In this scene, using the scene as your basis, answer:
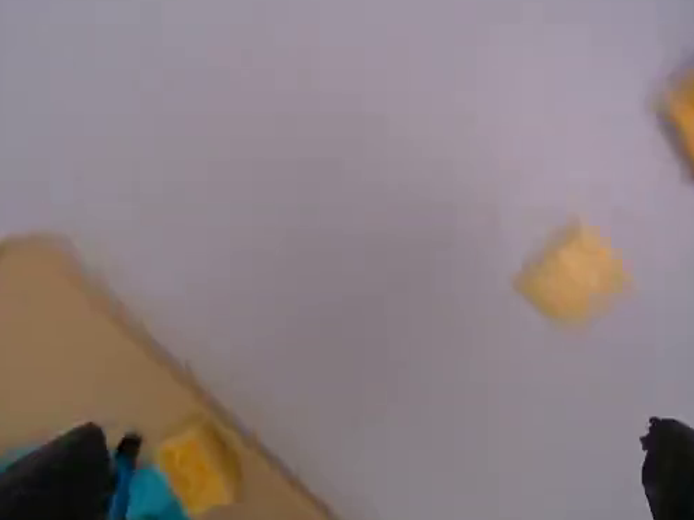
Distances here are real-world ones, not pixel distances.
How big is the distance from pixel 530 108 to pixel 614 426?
7.12 inches

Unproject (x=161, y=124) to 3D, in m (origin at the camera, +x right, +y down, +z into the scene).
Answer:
(-0.108, -0.080, 0.325)

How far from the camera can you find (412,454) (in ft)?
1.064

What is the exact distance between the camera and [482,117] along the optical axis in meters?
0.286

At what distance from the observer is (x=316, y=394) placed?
0.331 meters

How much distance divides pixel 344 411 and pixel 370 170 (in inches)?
5.65

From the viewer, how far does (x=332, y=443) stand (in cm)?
33.4

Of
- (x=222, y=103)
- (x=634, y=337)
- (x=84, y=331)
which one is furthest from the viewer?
(x=84, y=331)

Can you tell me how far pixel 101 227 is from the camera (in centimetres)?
34.4

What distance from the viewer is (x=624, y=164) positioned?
0.901 ft

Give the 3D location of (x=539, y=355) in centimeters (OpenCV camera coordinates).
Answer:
(10.7, 5.3, 29.9)

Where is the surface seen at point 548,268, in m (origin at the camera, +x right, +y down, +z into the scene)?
(0.109, 0.005, 0.291)

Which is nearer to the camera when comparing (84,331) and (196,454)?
(196,454)

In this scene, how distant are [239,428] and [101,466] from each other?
26.2 cm

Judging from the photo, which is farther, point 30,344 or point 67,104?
point 30,344

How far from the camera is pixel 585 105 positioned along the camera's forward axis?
0.274 meters

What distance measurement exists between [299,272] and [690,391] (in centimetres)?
22.6

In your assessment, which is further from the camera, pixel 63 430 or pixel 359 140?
pixel 63 430

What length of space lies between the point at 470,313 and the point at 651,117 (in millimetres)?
138

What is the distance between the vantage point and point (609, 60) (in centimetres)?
26.8

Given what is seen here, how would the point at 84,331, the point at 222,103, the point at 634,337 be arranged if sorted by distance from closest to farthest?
the point at 634,337 < the point at 222,103 < the point at 84,331

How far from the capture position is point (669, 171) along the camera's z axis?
27.0cm

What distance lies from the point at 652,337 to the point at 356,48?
223 mm
